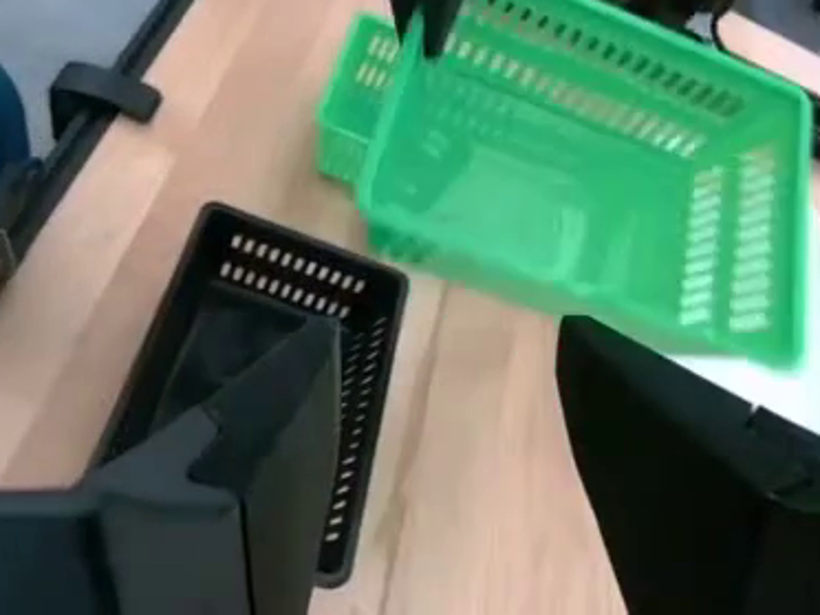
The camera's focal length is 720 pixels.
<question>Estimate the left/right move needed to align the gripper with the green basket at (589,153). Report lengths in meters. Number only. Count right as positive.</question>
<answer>0.08</answer>
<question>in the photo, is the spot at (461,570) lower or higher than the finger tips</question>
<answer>lower</answer>
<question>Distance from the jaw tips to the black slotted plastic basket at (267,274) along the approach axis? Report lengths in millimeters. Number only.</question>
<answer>252</answer>
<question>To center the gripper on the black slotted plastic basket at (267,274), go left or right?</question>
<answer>left</answer>
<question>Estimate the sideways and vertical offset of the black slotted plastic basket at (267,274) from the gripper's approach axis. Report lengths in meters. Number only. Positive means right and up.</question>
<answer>-0.07, -0.10</answer>
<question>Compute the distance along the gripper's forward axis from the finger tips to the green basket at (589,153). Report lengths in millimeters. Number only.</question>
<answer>207</answer>
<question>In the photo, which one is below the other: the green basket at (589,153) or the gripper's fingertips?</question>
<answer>the gripper's fingertips</answer>
